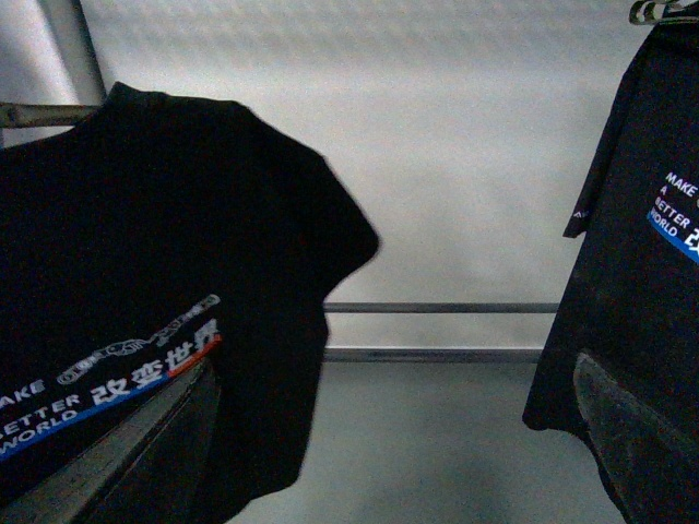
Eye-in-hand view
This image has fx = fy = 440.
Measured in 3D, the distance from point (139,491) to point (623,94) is 73.4 cm.
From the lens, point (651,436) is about 7.6 cm away.
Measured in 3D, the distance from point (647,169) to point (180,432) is 69.7 cm.
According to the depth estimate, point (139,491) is 7.0 cm from the camera.
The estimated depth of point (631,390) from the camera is 8.1 cm.
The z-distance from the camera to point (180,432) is 8.1 cm.
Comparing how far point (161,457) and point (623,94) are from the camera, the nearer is point (161,457).
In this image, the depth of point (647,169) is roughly 59.4 cm.
